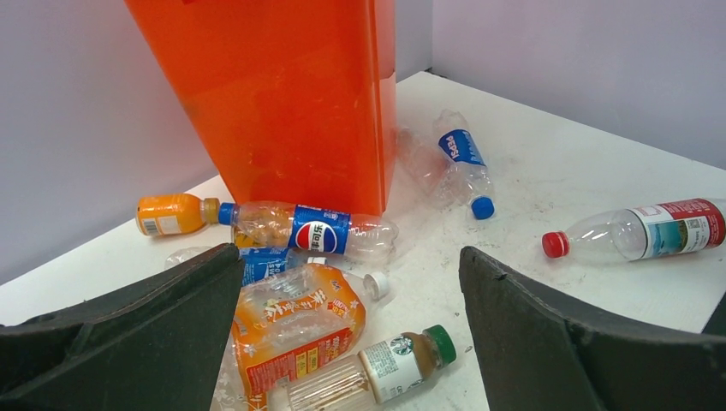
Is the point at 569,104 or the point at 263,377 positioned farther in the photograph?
the point at 569,104

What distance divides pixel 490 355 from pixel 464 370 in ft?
1.040

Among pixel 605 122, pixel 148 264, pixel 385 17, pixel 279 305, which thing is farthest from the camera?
pixel 605 122

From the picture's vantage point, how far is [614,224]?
442 millimetres

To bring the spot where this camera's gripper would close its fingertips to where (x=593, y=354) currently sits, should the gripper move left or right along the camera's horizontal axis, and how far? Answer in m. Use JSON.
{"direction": "right", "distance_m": 0.045}

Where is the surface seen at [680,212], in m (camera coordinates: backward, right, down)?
(-0.432, 0.377, 0.003)

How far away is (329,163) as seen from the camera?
473 millimetres

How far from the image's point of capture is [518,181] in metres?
0.600

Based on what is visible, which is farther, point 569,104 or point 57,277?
point 569,104

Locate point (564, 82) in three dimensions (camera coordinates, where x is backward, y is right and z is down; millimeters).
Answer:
(-735, 407, -255)

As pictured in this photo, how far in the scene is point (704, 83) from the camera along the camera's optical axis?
57.2 cm

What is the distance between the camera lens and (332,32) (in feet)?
1.142

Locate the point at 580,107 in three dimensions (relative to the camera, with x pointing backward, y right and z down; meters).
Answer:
(-0.735, 0.439, -0.206)

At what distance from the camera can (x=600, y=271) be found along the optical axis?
1.507 ft

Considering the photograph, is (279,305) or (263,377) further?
(279,305)

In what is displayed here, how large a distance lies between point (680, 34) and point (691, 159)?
19.5 cm

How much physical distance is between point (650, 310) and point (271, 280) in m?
0.430

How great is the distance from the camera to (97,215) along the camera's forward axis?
61.5cm

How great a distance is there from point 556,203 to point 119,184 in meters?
0.702

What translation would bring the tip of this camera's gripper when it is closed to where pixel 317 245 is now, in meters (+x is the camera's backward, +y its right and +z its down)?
(-0.324, -0.051, 0.028)

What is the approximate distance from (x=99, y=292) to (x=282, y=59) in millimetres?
430

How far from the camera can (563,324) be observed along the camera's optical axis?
0.239 ft

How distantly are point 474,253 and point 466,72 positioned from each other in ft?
2.862

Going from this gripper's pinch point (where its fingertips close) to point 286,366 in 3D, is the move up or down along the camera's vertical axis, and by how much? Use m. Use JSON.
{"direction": "down", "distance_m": 0.132}

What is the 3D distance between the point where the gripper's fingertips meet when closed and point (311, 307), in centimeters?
26.2

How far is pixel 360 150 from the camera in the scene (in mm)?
456

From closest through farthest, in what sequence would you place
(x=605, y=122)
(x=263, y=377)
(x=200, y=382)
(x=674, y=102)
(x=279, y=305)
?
(x=200, y=382)
(x=263, y=377)
(x=279, y=305)
(x=674, y=102)
(x=605, y=122)
